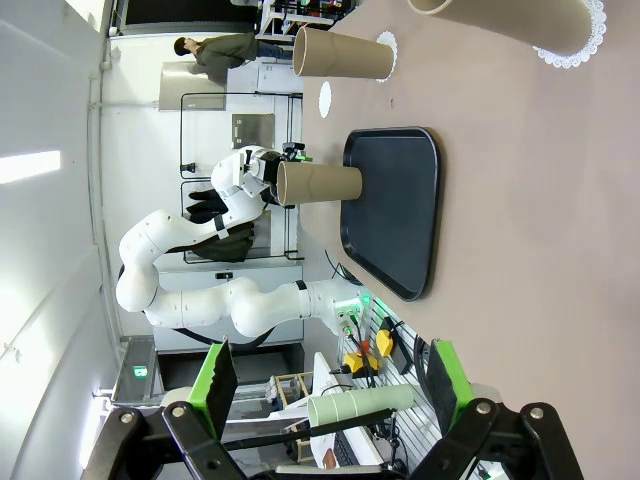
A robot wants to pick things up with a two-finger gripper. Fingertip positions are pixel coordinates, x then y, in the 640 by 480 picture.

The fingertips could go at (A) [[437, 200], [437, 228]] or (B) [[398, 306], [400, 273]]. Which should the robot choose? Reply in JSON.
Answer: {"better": "B", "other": "too_narrow"}

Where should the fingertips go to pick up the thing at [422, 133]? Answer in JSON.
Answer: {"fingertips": [[429, 202], [448, 209]]}

